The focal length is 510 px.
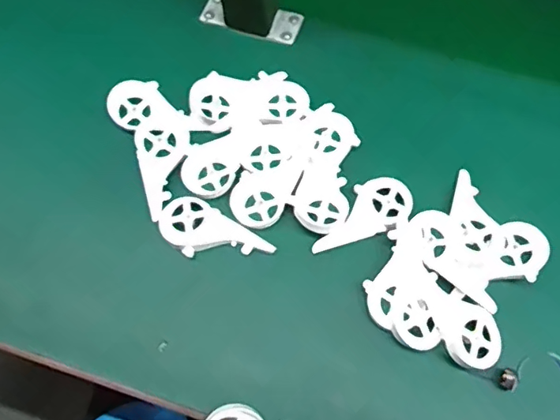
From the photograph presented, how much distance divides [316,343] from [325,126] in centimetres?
19.3

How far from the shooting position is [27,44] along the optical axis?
3.258ft

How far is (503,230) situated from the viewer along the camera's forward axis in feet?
1.35

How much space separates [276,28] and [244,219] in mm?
213

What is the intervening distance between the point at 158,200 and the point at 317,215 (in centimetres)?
13.4

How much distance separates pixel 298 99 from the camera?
1.581 ft

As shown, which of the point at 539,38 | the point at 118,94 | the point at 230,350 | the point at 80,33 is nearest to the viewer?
the point at 230,350

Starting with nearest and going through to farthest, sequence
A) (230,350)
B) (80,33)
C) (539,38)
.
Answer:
(230,350), (539,38), (80,33)

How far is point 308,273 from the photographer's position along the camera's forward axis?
0.41 meters

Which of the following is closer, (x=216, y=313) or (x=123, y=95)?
(x=216, y=313)

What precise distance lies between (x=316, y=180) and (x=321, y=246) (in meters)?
0.06

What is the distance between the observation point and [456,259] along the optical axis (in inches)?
16.05

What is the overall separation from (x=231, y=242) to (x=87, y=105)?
803 millimetres

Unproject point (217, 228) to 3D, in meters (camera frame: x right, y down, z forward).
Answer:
(-0.051, 0.015, 0.420)

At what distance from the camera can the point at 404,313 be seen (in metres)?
0.38

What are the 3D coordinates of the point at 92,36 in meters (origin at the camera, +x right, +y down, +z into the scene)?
(-0.370, -0.342, 1.028)

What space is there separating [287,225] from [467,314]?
0.519 feet

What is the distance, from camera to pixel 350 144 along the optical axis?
45.5 cm

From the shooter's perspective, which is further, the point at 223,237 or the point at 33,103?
the point at 33,103

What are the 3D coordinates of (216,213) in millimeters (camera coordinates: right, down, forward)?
(-52, 3, 427)

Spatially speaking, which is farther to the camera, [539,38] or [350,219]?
[539,38]

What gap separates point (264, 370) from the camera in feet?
1.30

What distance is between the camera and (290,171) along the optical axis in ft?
1.44
